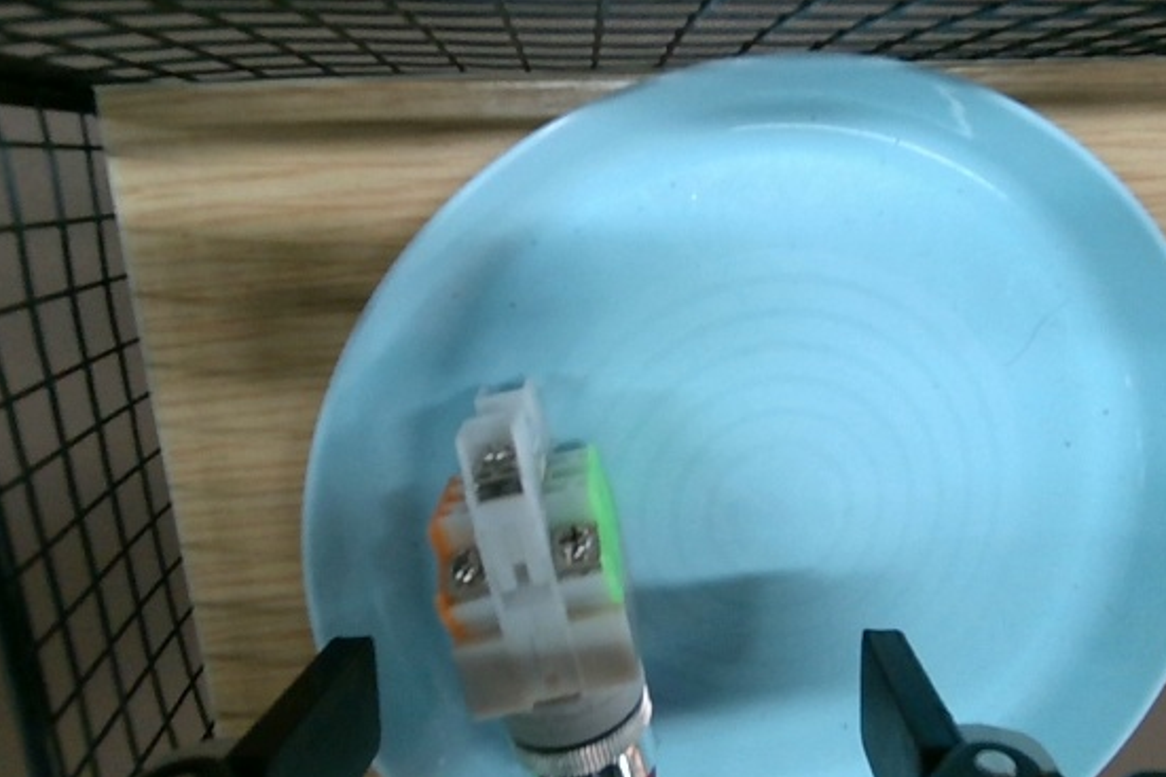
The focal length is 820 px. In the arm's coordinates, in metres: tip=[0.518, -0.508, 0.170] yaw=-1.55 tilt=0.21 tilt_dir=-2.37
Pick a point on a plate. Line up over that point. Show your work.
Plate: at (902, 352)
Going straight down, the gripper lands at: (623, 651)
Gap right in the picture ≈ 0.061 m
Gap up in the picture ≈ 0.055 m
Picture right, in the arm's axes = (cos(yaw), sin(yaw)) = (cos(-1.55), sin(-1.55)) = (0.021, -1.000)
Picture up, in the arm's axes = (-sin(yaw), cos(yaw)) = (1.000, 0.021)
Move = gap right · picture right + gap up · picture up = 0.061 · (0.021, -1.000) + 0.055 · (1.000, 0.021) = (0.056, -0.060) m
Goal = tip + move = (0.518, -0.508) + (0.056, -0.060) = (0.574, -0.568) m
Length of the move = √(0.056² + (-0.060)²) = 0.082 m
Lined up already (within 0.02 m)? 0.082 ≥ 0.02, so no
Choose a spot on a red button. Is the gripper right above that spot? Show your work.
Red button: at (532, 600)
Going straight down, the gripper lands at: (623, 651)
Gap right in the picture ≈ -0.016 m
Gap up in the picture ≈ 0.024 m
Picture right, in the arm's axes = (cos(yaw), sin(yaw)) = (cos(-1.55), sin(-1.55)) = (0.021, -1.000)
Picture up, in the arm's axes = (-sin(yaw), cos(yaw)) = (1.000, 0.021)
Move = gap right · picture right + gap up · picture up = -0.016 · (0.021, -1.000) + 0.024 · (1.000, 0.021) = (0.024, 0.017) m
Goal = tip + move = (0.518, -0.508) + (0.024, 0.017) = (0.542, -0.491) m
Length of the move = √(0.024² + 0.017²) = 0.029 m
Lined up (within 0.02 m)? 0.029 ≥ 0.02, so no
